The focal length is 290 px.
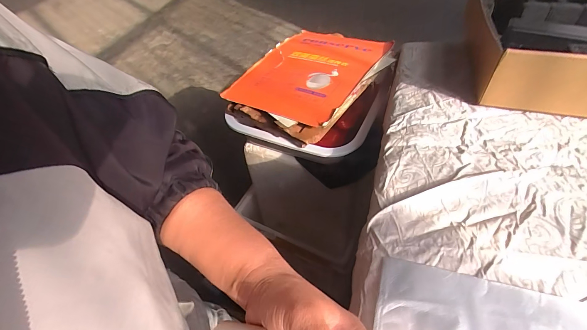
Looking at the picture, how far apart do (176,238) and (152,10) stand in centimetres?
241.7

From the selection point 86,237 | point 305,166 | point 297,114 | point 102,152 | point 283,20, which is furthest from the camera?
point 283,20

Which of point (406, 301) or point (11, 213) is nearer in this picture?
point (11, 213)

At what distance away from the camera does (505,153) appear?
38.7 cm

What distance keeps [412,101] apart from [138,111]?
1.347ft

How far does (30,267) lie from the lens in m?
0.14

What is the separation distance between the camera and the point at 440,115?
1.472ft

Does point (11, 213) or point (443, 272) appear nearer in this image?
point (11, 213)

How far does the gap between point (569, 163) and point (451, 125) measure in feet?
0.47

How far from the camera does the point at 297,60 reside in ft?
2.10

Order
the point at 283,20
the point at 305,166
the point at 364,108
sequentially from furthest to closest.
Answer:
the point at 283,20 > the point at 364,108 > the point at 305,166

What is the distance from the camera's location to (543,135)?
405mm

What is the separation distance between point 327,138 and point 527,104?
1.068 feet

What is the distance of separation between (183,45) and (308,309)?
6.600 ft

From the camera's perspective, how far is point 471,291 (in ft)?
0.92

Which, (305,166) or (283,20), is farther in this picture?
(283,20)

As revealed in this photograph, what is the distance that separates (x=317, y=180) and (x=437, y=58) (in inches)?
12.77

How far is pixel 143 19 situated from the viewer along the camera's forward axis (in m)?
2.05

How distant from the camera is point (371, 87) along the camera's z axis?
67.7 cm

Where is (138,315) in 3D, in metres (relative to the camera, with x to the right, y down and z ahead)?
(-0.086, 0.083, 0.162)

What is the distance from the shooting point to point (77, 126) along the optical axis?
0.19 meters

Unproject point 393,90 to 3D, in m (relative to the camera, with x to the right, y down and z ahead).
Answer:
(0.183, -0.136, 0.537)

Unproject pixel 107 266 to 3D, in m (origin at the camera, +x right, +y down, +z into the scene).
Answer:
(-0.098, 0.054, 0.156)
